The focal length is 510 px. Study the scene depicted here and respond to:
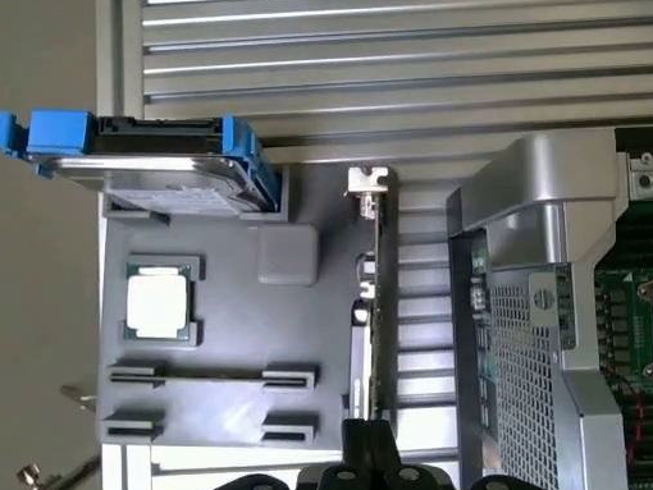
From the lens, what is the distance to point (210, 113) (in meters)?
0.393

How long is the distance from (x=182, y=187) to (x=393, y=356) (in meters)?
0.196

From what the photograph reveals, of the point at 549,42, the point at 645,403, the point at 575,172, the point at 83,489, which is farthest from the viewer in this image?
the point at 83,489

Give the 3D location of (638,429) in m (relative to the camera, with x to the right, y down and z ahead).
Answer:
(0.214, 0.127, 0.341)

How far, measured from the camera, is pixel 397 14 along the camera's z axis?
0.395 m

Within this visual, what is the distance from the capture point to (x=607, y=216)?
210 mm

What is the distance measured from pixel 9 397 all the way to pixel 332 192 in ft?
3.975

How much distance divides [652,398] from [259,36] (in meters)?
0.392

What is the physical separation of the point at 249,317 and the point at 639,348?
0.910ft

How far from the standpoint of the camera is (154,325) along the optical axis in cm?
35.6

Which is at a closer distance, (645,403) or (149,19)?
(645,403)

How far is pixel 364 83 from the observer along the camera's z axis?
39.1 centimetres

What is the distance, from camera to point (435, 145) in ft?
1.264

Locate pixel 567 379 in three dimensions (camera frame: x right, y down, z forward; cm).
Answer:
(10.3, 5.8, 21.4)

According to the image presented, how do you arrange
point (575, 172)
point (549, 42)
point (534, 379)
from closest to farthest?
point (575, 172), point (534, 379), point (549, 42)

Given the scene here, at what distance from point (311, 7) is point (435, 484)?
1.245 feet

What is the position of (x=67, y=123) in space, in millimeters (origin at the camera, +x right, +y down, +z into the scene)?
(-117, -55, 227)

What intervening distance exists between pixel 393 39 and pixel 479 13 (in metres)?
0.071

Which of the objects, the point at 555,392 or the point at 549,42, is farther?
the point at 549,42

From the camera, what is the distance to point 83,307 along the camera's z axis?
122.8 centimetres

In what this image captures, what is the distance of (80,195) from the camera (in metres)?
1.262

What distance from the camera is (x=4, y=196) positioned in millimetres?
1269
